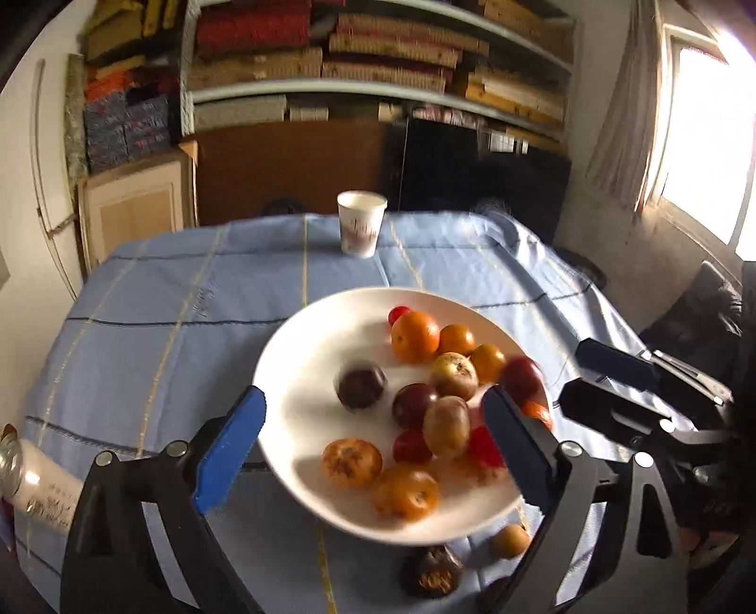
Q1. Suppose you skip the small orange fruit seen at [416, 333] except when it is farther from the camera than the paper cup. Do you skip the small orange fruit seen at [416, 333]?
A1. yes

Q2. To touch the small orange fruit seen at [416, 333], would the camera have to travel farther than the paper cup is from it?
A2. no

